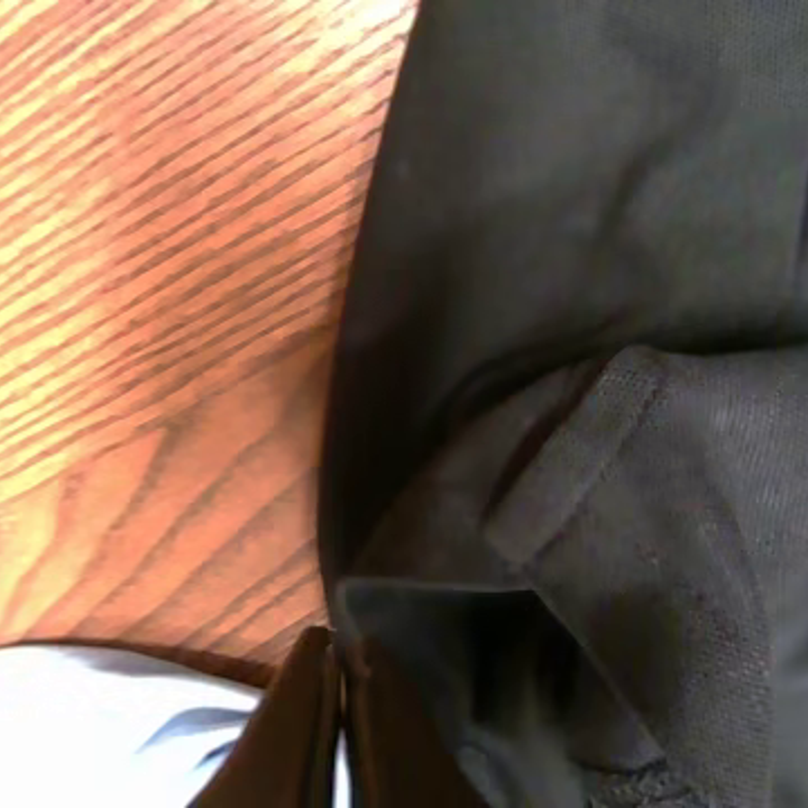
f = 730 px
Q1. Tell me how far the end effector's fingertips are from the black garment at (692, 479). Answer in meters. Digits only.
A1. 0.060

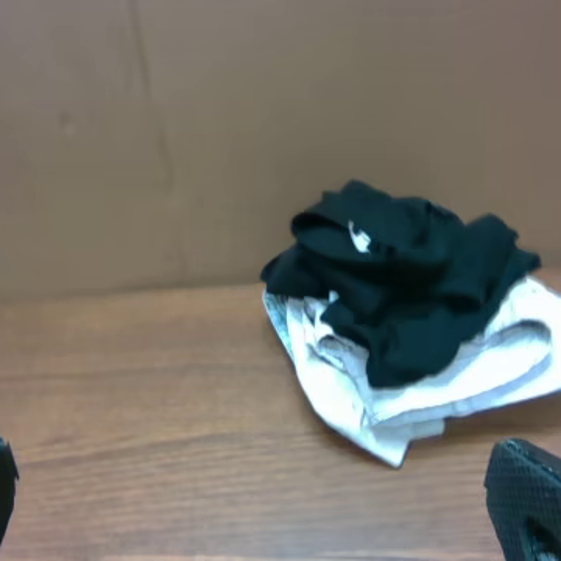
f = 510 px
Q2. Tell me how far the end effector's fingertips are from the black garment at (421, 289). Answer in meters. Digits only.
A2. 0.389

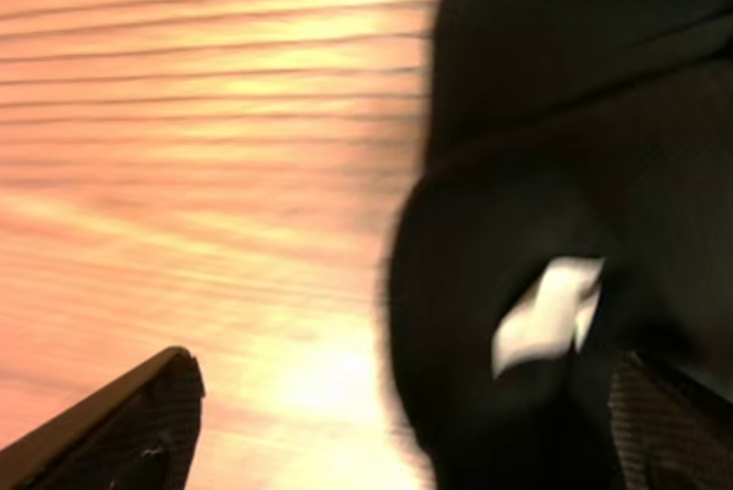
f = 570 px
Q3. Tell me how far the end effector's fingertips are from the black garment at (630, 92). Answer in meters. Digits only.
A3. 0.109

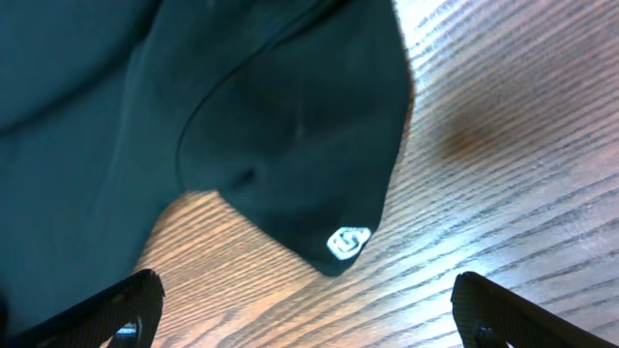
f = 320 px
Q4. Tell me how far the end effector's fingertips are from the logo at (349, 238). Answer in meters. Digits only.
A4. 0.070

